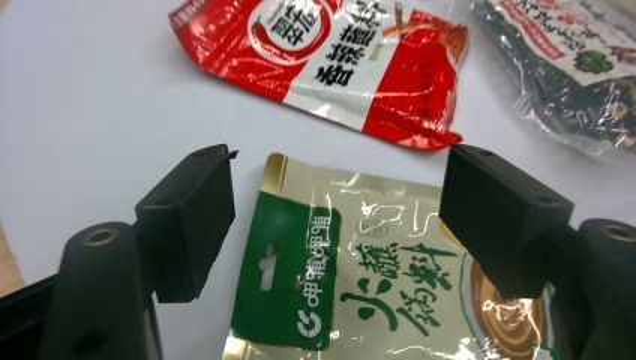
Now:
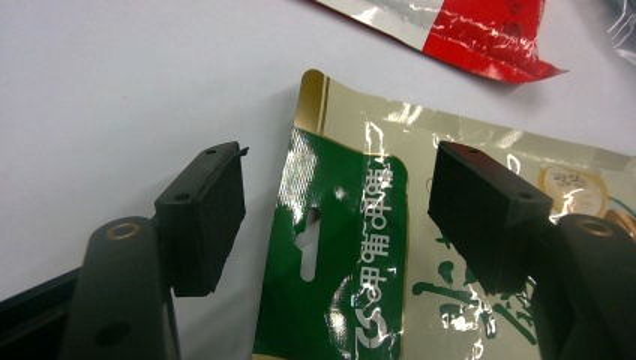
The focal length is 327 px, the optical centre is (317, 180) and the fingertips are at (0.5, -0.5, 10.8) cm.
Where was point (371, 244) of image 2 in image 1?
[313, 267]
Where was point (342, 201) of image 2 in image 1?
[294, 238]
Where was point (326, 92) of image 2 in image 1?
[284, 166]
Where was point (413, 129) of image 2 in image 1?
[349, 189]
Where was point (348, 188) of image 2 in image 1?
[298, 230]
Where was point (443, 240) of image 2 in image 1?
[363, 264]
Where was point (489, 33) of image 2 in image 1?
[408, 117]
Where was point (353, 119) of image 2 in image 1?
[304, 183]
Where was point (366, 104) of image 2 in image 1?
[315, 173]
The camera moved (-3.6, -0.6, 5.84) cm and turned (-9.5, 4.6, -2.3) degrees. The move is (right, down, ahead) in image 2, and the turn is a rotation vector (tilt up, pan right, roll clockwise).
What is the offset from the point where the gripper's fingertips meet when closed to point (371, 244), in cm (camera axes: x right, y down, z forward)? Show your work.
Match in image 1: (313, 267)
Lens distortion: small
With the camera's turn undone = (313, 267) rotated by (9.5, -4.6, 2.3) degrees = (285, 210)
Disparity in x = 285 - 371 = -86 px
Pixels from centre = 285 - 317 = -32 px
Depth = (focal length * move right - pixels from centre * move ahead) / disparity = (327 * (-3.6) - (-32) * 5.84) / (-86) = (-1177.2 - (-186.88)) / (-86) = -990.32 / (-86) = 11.5 cm
Right of the camera = (x - centre x) * depth / focal length = (371 - 317) * 11.5 / 327 = 1.9 cm
Down from the camera = (y - centre y) * depth / focal length = (244 - 180) * 11.5 / 327 = 2.3 cm
Offset = (right, down, depth) - fingertips = (1.9, 2.3, 11.5) - (0.5, -0.5, 10.8) = (1.4, 2.8, 0.7) cm
If I closed now, would that point be between the fingertips? no
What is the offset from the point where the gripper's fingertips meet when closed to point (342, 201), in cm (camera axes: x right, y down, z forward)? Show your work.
Match in image 1: (294, 238)
Lens distortion: small
With the camera's turn undone = (294, 238) rotated by (9.5, -4.6, 2.3) degrees = (267, 182)
Disparity in x = 267 - 342 = -75 px
Pixels from centre = 267 - 317 = -50 px
Depth = (focal length * move right - pixels from centre * move ahead) / disparity = (327 * (-3.6) - (-50) * 5.84) / (-75) = (-1177.2 - (-292)) / (-75) = -885.2 / (-75) = 11.8 cm
Right of the camera = (x - centre x) * depth / focal length = (342 - 317) * 11.8 / 327 = 0.9 cm
Down from the camera = (y - centre y) * depth / focal length = (201 - 180) * 11.8 / 327 = 0.8 cm
Offset = (right, down, depth) - fingertips = (0.9, 0.8, 11.8) - (0.5, -0.5, 10.8) = (0.4, 1.3, 1.0) cm
If I closed now, would that point be between the fingertips? maybe
